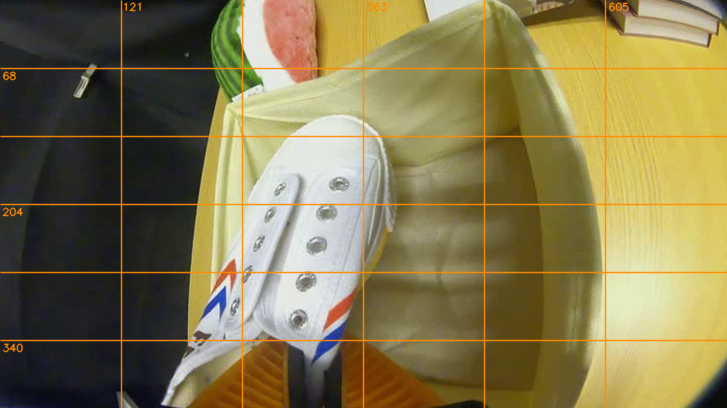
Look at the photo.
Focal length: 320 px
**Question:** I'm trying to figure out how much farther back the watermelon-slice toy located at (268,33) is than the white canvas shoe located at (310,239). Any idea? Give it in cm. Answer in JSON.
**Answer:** {"value_cm": 17.3}

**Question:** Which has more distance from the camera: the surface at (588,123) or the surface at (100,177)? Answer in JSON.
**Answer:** {"value": "surface at (100,177)"}

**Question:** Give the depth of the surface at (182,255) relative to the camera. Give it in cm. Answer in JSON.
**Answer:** {"value_cm": 80.9}

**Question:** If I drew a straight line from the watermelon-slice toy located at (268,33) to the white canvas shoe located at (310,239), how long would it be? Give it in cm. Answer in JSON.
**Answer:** {"value_cm": 30.6}

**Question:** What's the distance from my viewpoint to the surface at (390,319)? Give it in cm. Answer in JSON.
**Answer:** {"value_cm": 29.4}

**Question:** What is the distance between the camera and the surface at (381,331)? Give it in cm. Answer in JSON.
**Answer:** {"value_cm": 29.5}

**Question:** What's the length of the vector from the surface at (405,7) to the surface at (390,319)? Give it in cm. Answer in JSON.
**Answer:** {"value_cm": 43.6}

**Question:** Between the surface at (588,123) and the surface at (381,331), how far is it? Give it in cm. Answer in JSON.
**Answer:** {"value_cm": 30.4}

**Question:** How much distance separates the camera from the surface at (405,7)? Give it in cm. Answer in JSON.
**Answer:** {"value_cm": 35.8}

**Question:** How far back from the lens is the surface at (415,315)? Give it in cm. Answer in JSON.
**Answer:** {"value_cm": 28.3}

